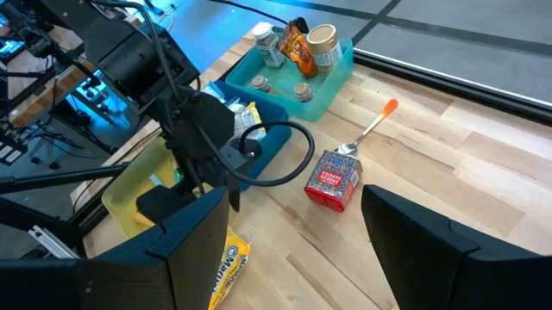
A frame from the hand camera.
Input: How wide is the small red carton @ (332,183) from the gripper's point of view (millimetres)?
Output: About 68 millimetres.
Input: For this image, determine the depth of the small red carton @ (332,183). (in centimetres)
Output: About 44.0 centimetres.
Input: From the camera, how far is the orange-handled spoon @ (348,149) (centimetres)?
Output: About 50.2 centimetres.
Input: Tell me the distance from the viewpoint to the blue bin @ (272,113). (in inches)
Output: About 22.6 inches.
